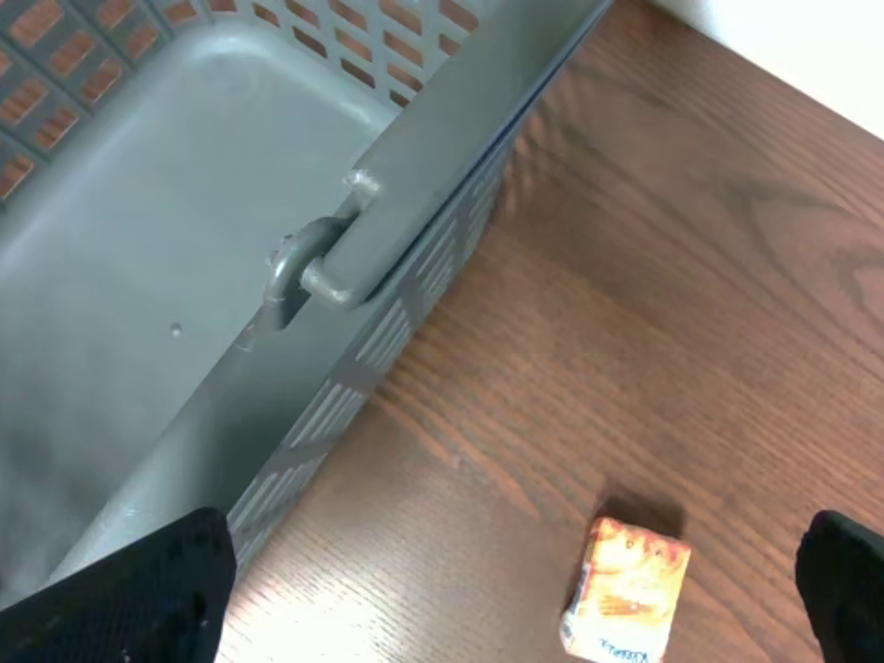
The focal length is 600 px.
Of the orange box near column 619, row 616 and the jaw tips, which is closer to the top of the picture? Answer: The jaw tips.
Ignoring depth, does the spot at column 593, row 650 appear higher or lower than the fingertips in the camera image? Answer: Lower.
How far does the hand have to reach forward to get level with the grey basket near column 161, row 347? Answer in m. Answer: 0.25m.
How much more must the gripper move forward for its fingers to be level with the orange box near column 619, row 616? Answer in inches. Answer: 6in.
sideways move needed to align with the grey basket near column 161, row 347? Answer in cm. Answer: Left: 21cm.
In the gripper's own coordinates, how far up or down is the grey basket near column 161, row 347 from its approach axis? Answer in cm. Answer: Down: 9cm.
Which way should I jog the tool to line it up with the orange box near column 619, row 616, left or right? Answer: Right.
